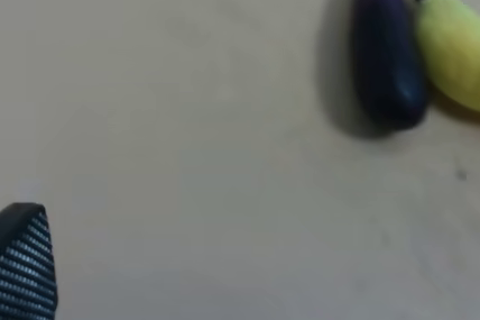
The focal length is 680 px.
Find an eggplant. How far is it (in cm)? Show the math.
Location: (386, 53)
Edges: (349, 43), (414, 30)
Size in the image = √((414 - 349)² + (43 - 30)²) = 66 px
Real size ≈ 4.1 cm
Depth = focal length · real size / size in the image = 680 · 4.1 / 66 = 42.2 cm
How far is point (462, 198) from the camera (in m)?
0.40
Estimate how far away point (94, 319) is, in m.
0.35
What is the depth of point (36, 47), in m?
0.45
